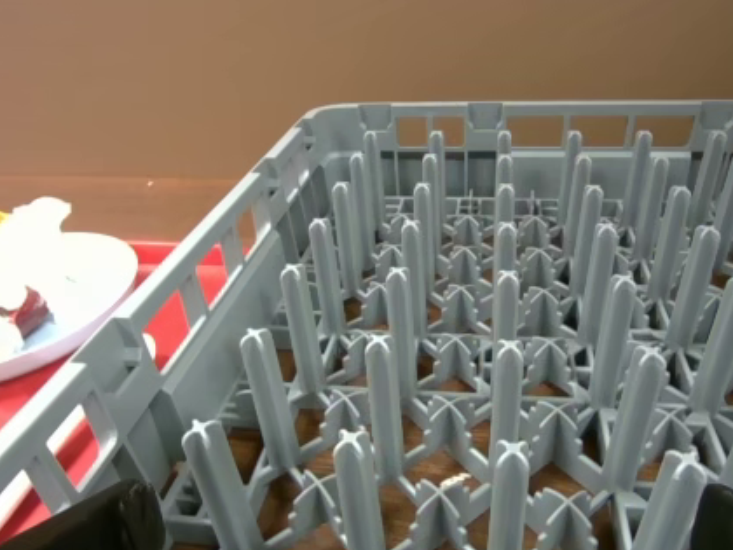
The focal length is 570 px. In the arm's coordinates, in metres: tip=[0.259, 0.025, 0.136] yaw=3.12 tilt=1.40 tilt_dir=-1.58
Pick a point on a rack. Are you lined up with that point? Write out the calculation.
Rack: at (568, 391)
Where the gripper would land if lowered straight down: below the picture
Gap right in the picture ≈ 0.074 m
Gap up in the picture ≈ 0.172 m
Picture right, in the arm's axes = (cos(yaw), sin(yaw)) = (cos(3.12), sin(3.12)) = (-1.000, 0.022)
Picture up, in the arm's axes = (-sin(yaw), cos(yaw)) = (-0.022, -1.000)
Move = gap right × picture right + gap up × picture up = 0.074 × (-1.000, 0.022) + 0.172 × (-0.022, -1.000) = (-0.078, -0.170) m
Target = tip + move = (0.259, 0.025) + (-0.078, -0.170) = (0.181, -0.145) m
Distance to move = √((-0.078)² + (-0.170)²) = 0.187 m
Lined up (within 0.02 m)? 0.187 ≥ 0.02, so no
